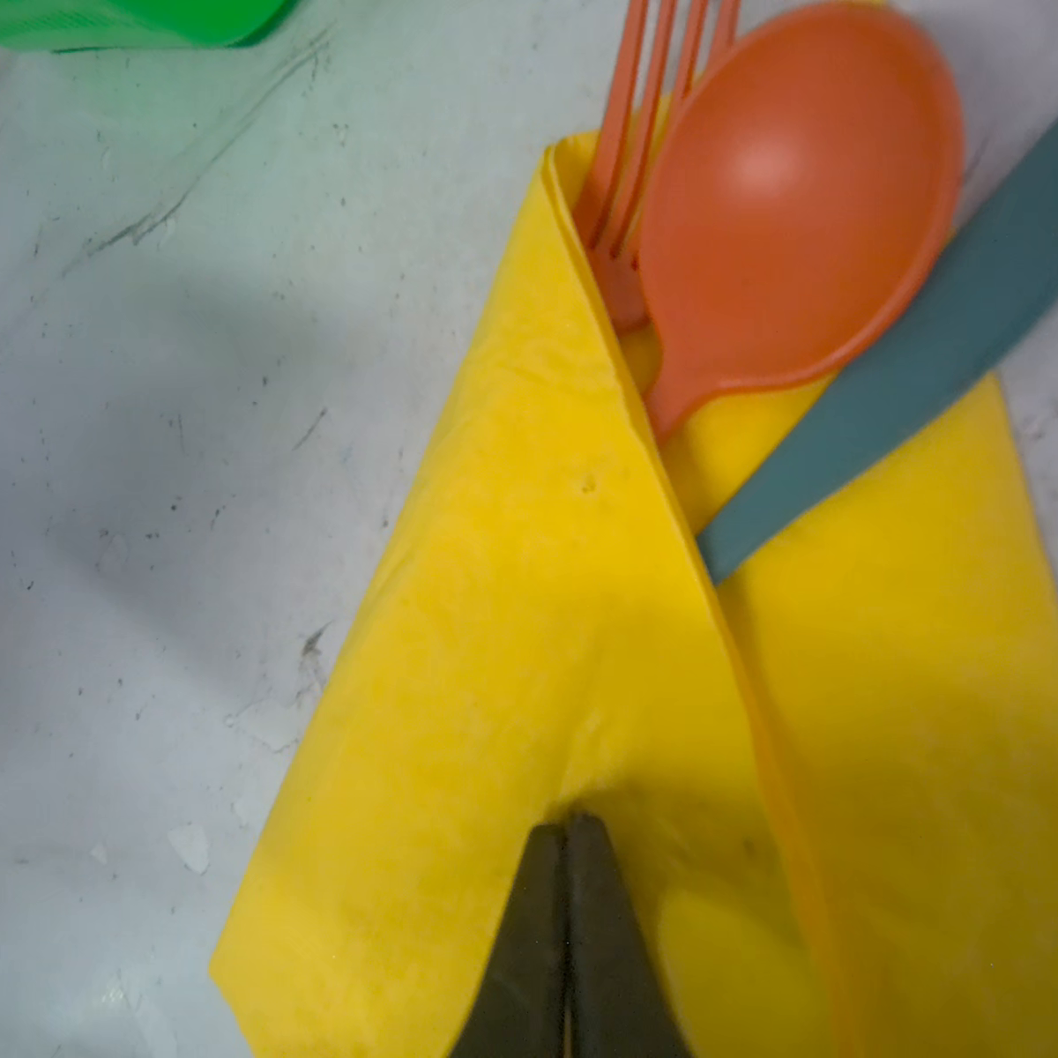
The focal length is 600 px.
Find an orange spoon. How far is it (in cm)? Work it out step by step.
Location: (798, 207)
Edge pixels: (640, 225), (952, 209)
Size in pixels = √((952 - 640)² + (225 - 209)²) = 312 px
Physical size ≈ 3.9 cm
Depth = focal length · physical size / size in pixels = 600 · 3.9 / 312 = 7.5 cm
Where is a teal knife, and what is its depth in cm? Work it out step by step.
Location: (1009, 262)
Edge pixels: (909, 306), (985, 373)
Size in pixels = √((985 - 909)² + (373 - 306)²) = 101 px
Physical size ≈ 1.2 cm
Depth = focal length · physical size / size in pixels = 600 · 1.2 / 101 = 7.1 cm
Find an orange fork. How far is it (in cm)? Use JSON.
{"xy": [604, 214], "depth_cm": 9.8}
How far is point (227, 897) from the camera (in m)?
0.142
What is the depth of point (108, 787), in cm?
17.2
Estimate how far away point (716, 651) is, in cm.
8.4
